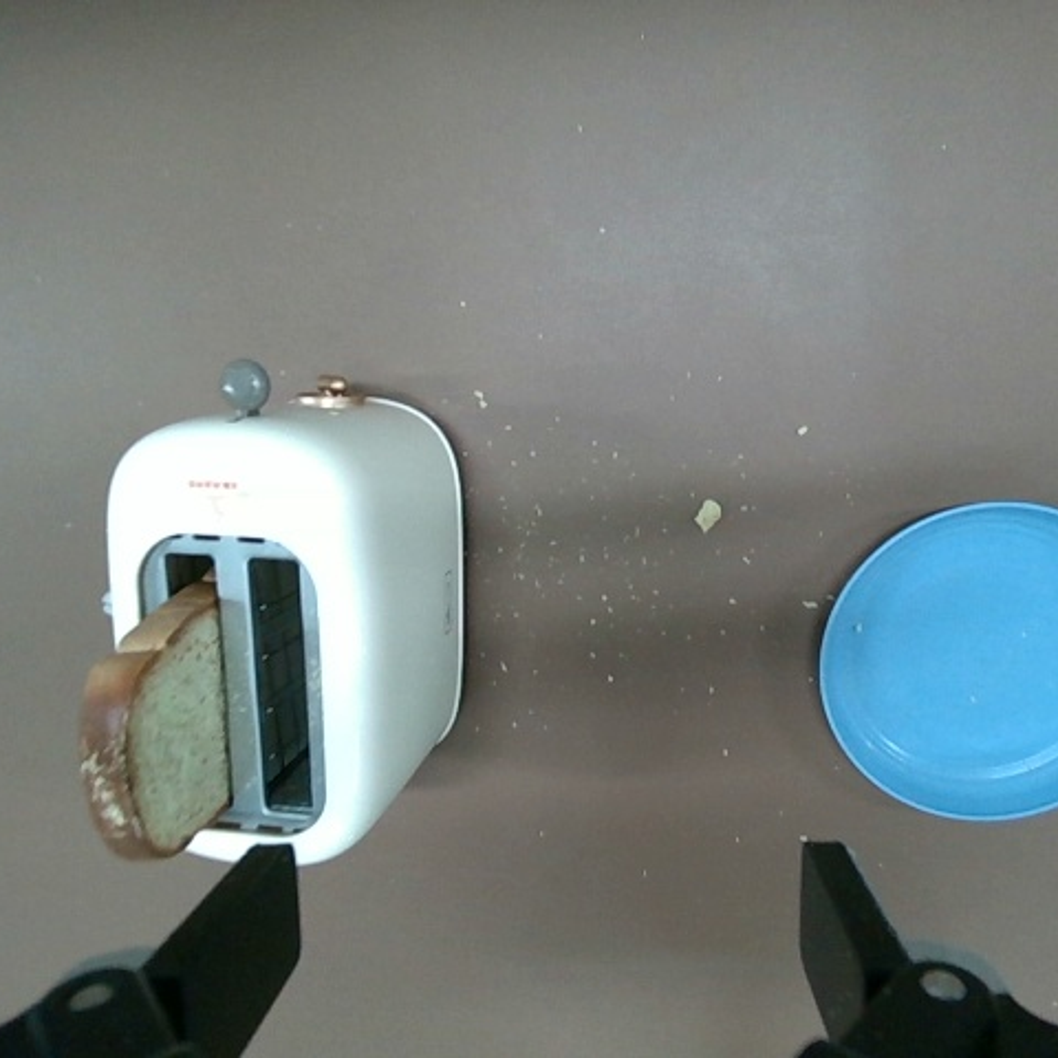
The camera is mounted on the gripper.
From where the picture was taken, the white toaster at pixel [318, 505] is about 15.0 in away.
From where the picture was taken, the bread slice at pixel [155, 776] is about 14.2 in away.
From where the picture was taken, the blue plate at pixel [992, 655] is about 20.3 in away.
